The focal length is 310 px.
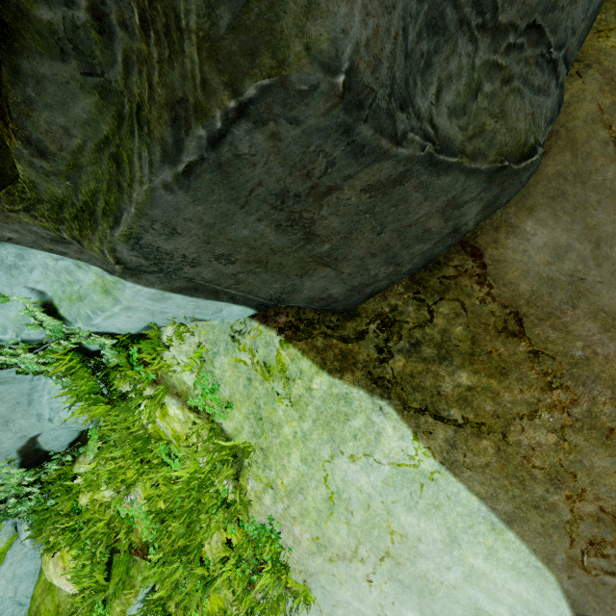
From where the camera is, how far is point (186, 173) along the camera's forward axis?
1381 millimetres

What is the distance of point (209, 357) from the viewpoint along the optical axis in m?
3.53

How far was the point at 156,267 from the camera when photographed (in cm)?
206

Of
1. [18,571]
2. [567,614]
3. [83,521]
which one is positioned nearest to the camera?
[567,614]

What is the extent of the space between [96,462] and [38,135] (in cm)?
577

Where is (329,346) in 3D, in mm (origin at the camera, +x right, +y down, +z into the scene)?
(217, 380, 3082)

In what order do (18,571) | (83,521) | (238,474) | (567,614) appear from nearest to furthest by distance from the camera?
(567,614) < (238,474) < (83,521) < (18,571)

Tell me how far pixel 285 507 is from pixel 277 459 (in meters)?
0.59

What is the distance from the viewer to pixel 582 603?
2.53 m

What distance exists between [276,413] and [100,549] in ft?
16.5

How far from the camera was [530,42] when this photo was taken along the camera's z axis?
6.01 feet

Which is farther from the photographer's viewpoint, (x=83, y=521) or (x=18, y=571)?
(x=18, y=571)

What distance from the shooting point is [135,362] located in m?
3.77

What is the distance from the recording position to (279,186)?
5.07 feet

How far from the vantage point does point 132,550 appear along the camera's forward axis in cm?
536

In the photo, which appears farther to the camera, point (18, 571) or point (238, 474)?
point (18, 571)

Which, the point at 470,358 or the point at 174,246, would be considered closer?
the point at 174,246

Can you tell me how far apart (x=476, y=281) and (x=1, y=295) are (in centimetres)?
441

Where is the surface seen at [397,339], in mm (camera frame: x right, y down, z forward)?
(863, 300, 2953)

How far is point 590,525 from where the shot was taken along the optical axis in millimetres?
2598

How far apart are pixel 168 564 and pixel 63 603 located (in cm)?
418

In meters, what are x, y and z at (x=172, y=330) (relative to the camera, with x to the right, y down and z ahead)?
(-1.61, 0.27, 3.66)

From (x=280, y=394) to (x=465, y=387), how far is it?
5.99 feet
